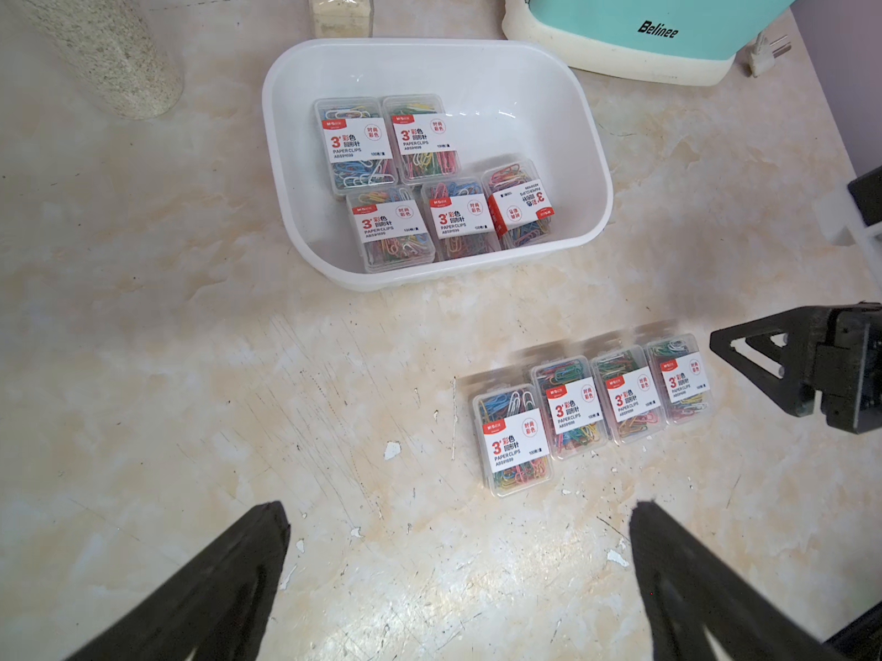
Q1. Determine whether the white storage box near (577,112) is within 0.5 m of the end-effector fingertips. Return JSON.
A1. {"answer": true}

